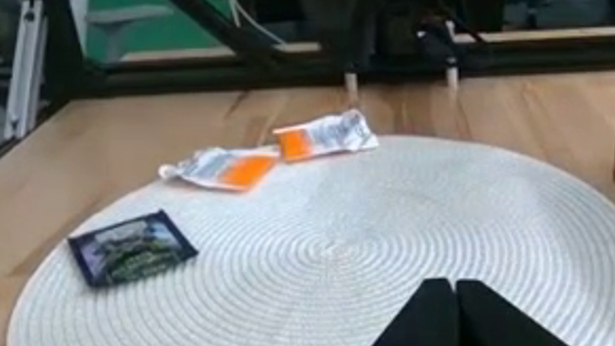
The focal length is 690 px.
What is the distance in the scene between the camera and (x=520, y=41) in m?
0.785

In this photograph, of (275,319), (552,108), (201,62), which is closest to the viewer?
(275,319)

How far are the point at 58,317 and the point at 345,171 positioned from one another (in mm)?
233

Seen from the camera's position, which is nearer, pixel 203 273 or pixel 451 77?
pixel 203 273

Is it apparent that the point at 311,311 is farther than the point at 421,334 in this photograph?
Yes

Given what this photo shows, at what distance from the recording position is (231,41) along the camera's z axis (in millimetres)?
768

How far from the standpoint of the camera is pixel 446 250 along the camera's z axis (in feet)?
1.378

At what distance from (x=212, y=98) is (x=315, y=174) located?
0.242 metres

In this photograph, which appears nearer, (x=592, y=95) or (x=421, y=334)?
(x=421, y=334)

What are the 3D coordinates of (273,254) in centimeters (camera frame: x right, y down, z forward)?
(-2.0, 5.2, 44.2)

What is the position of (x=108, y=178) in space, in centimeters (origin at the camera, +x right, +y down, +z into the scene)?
(-15.9, 0.5, 58.0)

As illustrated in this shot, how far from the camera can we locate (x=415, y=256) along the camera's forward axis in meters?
0.419

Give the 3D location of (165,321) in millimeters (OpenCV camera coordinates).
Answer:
(-77, 83, 389)

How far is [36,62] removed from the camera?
2.350 feet

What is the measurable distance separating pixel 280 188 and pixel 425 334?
0.444 m

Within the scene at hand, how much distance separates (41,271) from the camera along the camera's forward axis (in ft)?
1.482

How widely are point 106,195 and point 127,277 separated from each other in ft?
0.445

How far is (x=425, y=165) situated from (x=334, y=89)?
222 millimetres

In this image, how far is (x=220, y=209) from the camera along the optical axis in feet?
1.659

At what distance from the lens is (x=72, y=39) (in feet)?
2.464

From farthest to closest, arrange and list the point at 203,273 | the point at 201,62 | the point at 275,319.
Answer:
the point at 201,62, the point at 203,273, the point at 275,319

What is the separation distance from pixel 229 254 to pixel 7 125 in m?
0.356

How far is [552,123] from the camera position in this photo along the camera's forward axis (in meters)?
0.588
